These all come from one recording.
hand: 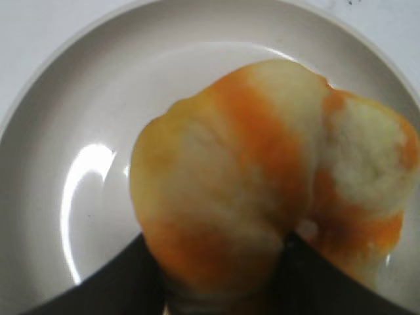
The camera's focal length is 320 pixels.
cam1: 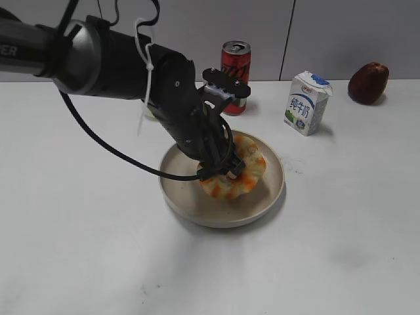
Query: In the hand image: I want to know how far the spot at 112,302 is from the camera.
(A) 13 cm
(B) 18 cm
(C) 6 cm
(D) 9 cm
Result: C
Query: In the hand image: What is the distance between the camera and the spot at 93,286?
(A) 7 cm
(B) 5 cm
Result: A
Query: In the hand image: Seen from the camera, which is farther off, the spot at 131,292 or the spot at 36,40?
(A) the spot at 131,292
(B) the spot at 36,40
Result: B
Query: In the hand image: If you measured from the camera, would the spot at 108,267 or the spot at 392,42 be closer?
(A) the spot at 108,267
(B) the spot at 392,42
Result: A
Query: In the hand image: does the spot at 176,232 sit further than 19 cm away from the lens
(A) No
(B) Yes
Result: A
